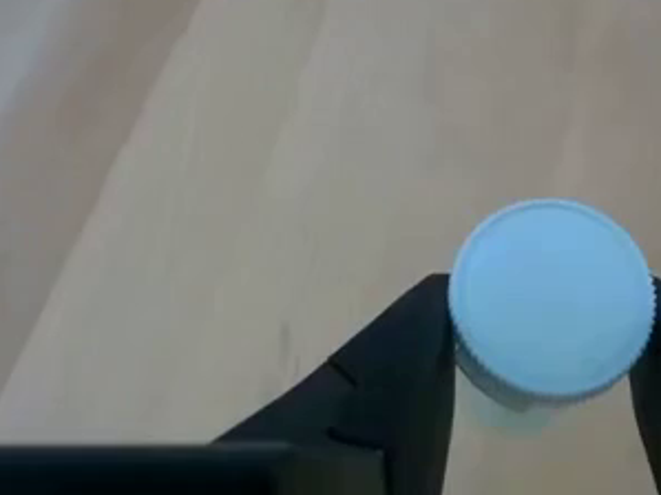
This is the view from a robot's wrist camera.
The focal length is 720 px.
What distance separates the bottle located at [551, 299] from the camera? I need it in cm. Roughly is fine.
approximately 9 cm
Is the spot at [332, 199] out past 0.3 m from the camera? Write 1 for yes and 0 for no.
0
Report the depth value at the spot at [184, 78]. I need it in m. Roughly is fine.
approximately 0.26 m
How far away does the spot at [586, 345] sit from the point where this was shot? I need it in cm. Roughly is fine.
approximately 9 cm
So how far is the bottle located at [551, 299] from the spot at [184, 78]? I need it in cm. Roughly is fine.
approximately 20 cm
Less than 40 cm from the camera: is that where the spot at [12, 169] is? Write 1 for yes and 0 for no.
1
